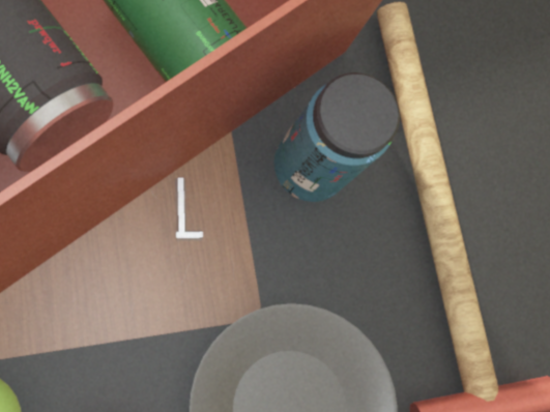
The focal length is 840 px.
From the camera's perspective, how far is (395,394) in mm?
629

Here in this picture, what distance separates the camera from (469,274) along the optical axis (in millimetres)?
659

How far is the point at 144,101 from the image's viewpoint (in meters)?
0.43

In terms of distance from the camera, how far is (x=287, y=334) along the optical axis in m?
0.63

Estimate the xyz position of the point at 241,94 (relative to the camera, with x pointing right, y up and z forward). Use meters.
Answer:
(-0.022, 0.075, 0.568)

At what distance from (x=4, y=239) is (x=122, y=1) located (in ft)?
0.73

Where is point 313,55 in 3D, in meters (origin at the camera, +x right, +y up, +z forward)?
(0.028, 0.111, 0.619)

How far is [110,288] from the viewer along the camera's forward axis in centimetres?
62.3

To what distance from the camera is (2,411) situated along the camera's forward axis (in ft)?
1.77

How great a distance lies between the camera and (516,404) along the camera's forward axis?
63.9 cm

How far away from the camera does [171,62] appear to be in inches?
23.93

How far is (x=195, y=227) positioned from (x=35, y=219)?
0.18 meters

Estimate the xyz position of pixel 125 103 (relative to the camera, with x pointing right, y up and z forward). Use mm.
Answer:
(-117, 81, 653)

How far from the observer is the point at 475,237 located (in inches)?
27.19
